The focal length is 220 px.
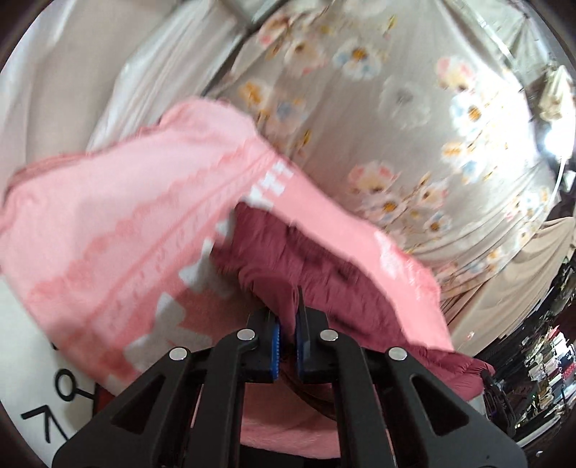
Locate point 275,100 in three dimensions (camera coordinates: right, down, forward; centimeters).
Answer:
(-4.7, -51.5, 74.9)

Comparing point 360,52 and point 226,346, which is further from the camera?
point 360,52

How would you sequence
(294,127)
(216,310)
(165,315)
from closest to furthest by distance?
(165,315) < (216,310) < (294,127)

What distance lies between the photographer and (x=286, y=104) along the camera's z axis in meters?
0.753

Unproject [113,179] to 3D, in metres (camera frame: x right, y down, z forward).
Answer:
(-0.347, -0.107, 0.329)

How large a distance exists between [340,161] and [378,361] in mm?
860

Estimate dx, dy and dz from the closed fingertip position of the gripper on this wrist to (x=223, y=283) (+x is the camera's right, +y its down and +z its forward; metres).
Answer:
(-0.106, 0.048, 0.220)

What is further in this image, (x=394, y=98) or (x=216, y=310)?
(x=394, y=98)

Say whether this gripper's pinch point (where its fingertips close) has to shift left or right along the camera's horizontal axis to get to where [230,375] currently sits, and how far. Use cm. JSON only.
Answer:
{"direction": "left", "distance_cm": 1.7}

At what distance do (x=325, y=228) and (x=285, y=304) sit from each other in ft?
2.225

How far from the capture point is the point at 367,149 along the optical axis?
30.38 inches

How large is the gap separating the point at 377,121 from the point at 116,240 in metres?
0.848

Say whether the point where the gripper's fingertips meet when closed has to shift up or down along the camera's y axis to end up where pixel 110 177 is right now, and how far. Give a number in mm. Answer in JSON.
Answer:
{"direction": "up", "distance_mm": 147}

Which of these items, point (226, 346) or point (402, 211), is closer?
point (226, 346)

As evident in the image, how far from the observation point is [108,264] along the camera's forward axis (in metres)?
0.237

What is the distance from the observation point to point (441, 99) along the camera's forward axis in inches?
22.35

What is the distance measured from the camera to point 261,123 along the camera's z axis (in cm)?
83.4

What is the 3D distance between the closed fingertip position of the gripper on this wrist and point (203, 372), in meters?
0.076

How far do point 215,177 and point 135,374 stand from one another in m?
0.508

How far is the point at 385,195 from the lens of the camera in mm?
894

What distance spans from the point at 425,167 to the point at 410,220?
0.301 m

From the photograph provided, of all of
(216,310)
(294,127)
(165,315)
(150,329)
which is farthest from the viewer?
(294,127)

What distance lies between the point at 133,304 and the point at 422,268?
1291mm

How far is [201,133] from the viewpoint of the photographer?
596mm

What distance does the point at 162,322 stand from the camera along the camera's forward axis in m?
0.241

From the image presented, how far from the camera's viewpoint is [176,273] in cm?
30.8

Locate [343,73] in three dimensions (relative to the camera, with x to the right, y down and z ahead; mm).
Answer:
(198, -569, 621)
